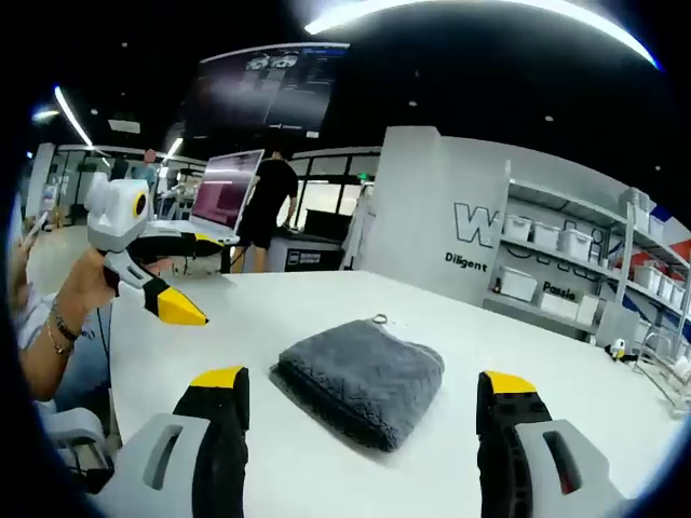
(1) How far is the point at [208, 230] from me, looking through this camera?
Solution: 0.53 metres
(2) Which object, the point at [329, 206] or the point at [314, 130], has more distance to the camera?
Solution: The point at [329, 206]
(3) Which is closer to the camera if you compare the point at [430, 182] and the point at [382, 138]?
Solution: The point at [430, 182]
(4) Next: the point at [519, 205] or the point at [339, 313], which is closer to the camera?
Solution: The point at [339, 313]
(5) distance from the point at [339, 313] to the point at [430, 182]?
Solution: 2.62 metres
(6) Find the real distance, not the image one, between the point at [519, 205] and the point at [382, 138].
Solution: 2.39 metres
(7) What's the length of the vector from the point at [208, 230] to the point at [314, 130]?
Solution: 0.39 metres
